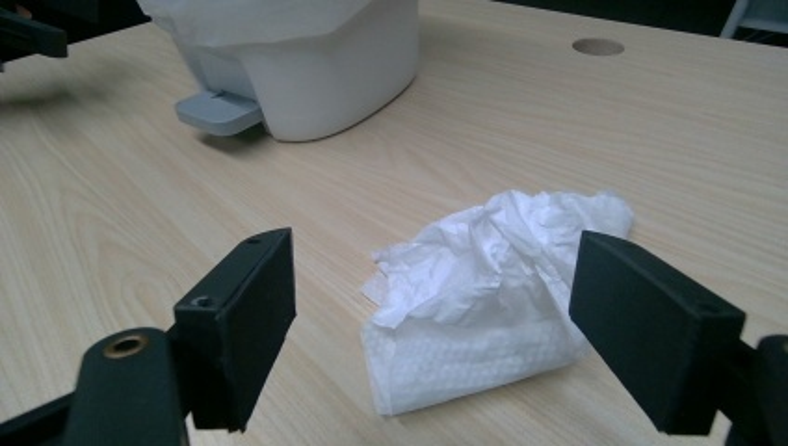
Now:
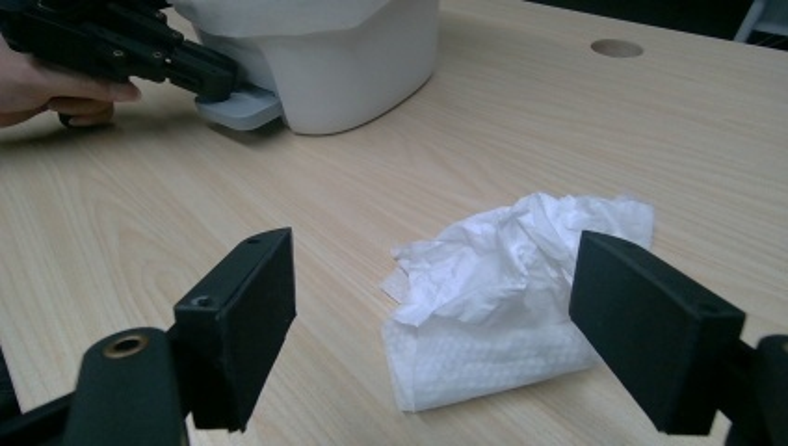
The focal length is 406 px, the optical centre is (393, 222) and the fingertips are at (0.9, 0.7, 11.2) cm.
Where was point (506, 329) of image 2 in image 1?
[483, 329]
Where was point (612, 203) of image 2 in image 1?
[584, 198]
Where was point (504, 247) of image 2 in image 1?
[477, 246]
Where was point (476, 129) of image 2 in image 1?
[458, 130]
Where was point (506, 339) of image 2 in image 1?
[483, 338]
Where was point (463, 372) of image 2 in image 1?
[441, 373]
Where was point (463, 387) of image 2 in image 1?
[441, 388]
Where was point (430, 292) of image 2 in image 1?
[408, 294]
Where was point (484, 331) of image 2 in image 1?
[461, 331]
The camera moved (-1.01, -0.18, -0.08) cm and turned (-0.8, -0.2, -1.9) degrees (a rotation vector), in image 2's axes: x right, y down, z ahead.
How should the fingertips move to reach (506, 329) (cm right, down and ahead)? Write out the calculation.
In image 1: (483, 329)
Lens distortion: small
With the camera's turn undone = (483, 329) rotated by (0.8, 0.2, 1.9) degrees = (481, 326)
Disparity in x = 481 - 506 = -25 px
Pixels from centre = 481 - 393 = 88 px
Depth = (focal length * move right - pixels from centre * move ahead) / disparity = (406 * (-1.01) - 88 * (-0.08)) / (-25) = (-410.06 - (-7.04)) / (-25) = -403.02 / (-25) = 16.1 cm
Right of the camera = (x - centre x) * depth / focal length = (506 - 393) * 16.1 / 406 = 4.5 cm
Down from the camera = (y - centre y) * depth / focal length = (329 - 222) * 16.1 / 406 = 4.2 cm
From the fingertips = (right, down, depth) - fingertips = (4.5, 4.2, 16.1) - (0.9, 0.7, 11.2) = (3.6, 3.5, 4.9) cm
Between the fingers? no
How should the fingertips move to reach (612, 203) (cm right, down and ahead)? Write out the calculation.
In image 1: (584, 198)
Lens distortion: small
With the camera's turn undone = (584, 198) rotated by (0.8, 0.2, 1.9) degrees = (587, 199)
Disparity in x = 587 - 612 = -25 px
Pixels from centre = 587 - 393 = 194 px
Depth = (focal length * move right - pixels from centre * move ahead) / disparity = (406 * (-1.01) - 194 * (-0.08)) / (-25) = (-410.06 - (-15.52)) / (-25) = -394.54 / (-25) = 15.8 cm
Right of the camera = (x - centre x) * depth / focal length = (612 - 393) * 15.8 / 406 = 8.5 cm
Down from the camera = (y - centre y) * depth / focal length = (203 - 222) * 15.8 / 406 = -0.7 cm
From the fingertips = (right, down, depth) - fingertips = (8.5, -0.7, 15.8) - (0.9, 0.7, 11.2) = (7.6, -1.4, 4.6) cm
Between the fingers? no
